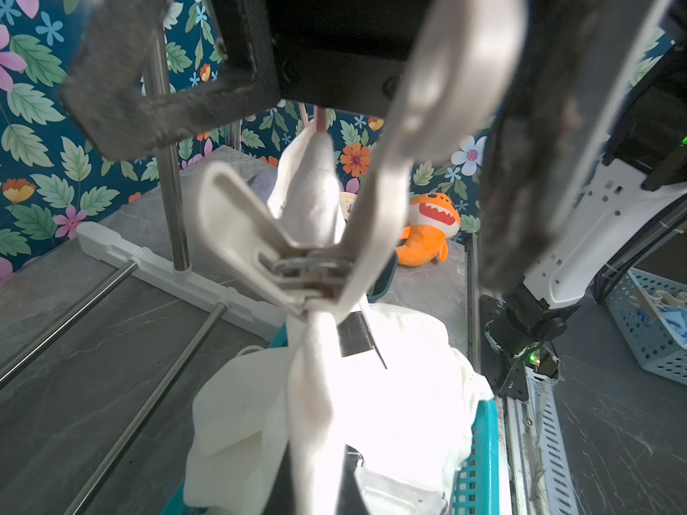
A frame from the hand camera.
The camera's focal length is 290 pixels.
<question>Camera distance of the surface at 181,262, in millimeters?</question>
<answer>approximately 398mm</answer>
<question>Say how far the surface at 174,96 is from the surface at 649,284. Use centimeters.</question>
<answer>approximately 97.2cm</answer>
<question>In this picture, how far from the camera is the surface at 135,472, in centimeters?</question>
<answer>approximately 28.9cm</answer>
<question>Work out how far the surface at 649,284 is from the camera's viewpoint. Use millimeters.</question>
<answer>approximately 707mm</answer>
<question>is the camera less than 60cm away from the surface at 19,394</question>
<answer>yes</answer>
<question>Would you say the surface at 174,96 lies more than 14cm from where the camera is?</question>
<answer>no</answer>
